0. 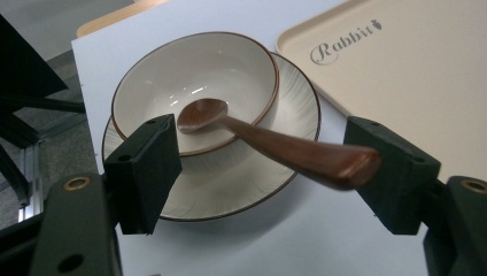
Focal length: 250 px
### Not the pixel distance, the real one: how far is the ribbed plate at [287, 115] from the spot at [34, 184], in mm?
1233 millimeters

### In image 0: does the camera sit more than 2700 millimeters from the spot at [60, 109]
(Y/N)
N

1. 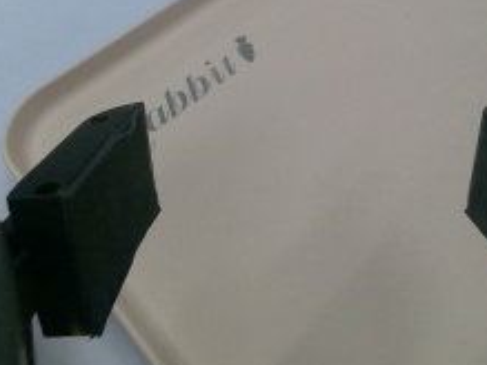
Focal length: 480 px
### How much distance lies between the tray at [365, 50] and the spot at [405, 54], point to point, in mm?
20 millimeters

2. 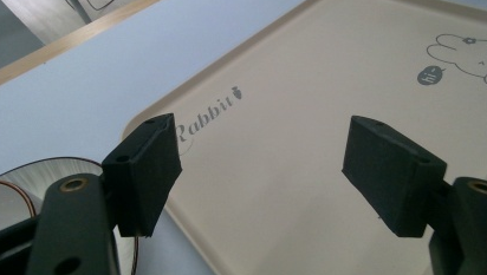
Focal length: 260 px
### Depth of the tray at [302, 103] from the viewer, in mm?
252 millimeters

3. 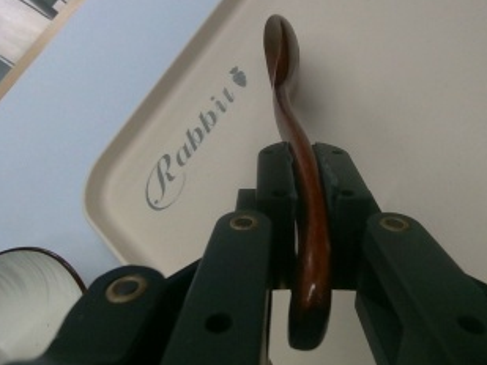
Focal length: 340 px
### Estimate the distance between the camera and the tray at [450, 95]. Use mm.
148 millimeters

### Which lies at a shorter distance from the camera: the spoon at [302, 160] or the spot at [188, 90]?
the spoon at [302, 160]

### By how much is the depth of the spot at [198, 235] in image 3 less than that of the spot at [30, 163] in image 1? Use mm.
47 millimeters

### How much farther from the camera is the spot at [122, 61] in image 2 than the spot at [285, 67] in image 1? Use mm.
100 millimeters

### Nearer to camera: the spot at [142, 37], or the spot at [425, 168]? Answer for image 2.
the spot at [425, 168]

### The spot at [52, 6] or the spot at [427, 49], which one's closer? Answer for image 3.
the spot at [427, 49]

